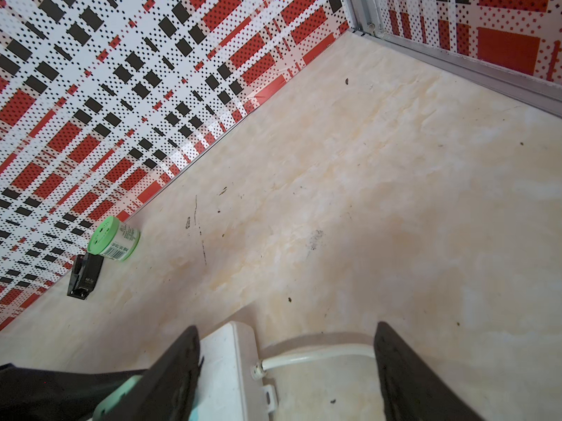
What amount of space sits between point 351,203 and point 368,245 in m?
0.045

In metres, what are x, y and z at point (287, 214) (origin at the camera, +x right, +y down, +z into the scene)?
(0.008, 0.004, 0.269)

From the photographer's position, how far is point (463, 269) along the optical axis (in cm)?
15.7

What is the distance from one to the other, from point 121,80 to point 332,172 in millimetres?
410

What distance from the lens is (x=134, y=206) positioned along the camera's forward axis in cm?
58.4

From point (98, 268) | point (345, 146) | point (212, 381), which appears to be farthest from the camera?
point (98, 268)

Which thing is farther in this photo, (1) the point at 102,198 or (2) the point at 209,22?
(1) the point at 102,198

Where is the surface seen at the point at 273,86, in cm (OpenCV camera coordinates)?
(-1.5, -23.6, 47.4)

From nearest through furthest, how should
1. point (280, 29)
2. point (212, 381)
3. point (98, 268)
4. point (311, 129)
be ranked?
point (212, 381) < point (311, 129) < point (280, 29) < point (98, 268)

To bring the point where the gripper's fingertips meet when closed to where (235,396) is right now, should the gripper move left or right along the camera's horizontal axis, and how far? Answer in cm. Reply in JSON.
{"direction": "left", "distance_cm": 3.2}

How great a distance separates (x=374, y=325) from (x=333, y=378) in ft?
0.150

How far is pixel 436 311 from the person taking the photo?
0.155 metres

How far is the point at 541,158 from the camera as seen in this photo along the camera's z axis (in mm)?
161

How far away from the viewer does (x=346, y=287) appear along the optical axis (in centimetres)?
19.4

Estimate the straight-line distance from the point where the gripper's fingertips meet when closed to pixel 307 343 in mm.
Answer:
110

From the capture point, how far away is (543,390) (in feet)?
0.383

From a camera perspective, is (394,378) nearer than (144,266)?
Yes

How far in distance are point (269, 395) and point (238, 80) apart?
0.471 metres

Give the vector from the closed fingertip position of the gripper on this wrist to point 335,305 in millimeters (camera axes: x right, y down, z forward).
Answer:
(44, 23, 96)

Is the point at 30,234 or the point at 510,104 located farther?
the point at 30,234

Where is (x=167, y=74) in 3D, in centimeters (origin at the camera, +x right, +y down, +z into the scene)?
(-20.7, -23.3, 42.7)

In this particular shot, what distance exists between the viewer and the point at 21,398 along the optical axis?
0.137 m

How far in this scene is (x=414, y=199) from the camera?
19.7 centimetres

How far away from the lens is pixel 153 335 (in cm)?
29.6

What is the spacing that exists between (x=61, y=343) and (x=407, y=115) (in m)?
0.624

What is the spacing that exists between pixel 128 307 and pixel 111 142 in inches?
12.25

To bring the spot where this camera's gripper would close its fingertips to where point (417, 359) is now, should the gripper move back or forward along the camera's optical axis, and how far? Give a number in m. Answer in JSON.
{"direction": "back", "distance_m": 0.021}
